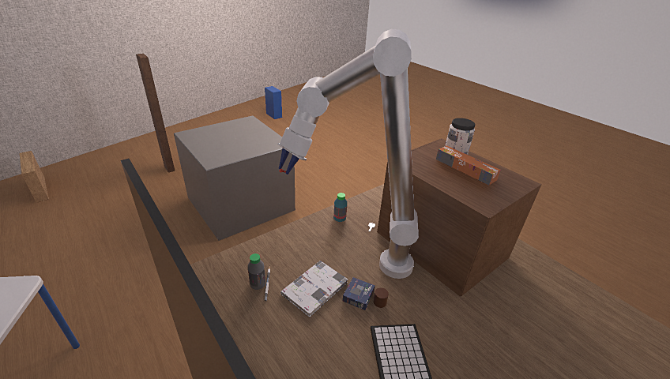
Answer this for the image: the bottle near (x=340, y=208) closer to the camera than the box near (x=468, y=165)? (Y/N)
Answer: N
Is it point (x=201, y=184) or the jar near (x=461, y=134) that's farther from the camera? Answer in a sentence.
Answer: Of point (x=201, y=184) and the jar near (x=461, y=134), the one sitting further away is point (x=201, y=184).
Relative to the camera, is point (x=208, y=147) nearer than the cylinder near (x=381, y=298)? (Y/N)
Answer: N
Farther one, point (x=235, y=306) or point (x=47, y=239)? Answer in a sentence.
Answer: Comparing point (x=235, y=306) with point (x=47, y=239), the object at greater depth is point (x=47, y=239).
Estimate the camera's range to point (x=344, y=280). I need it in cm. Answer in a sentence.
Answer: The distance between the lens and point (x=344, y=280) is 114.3 cm.
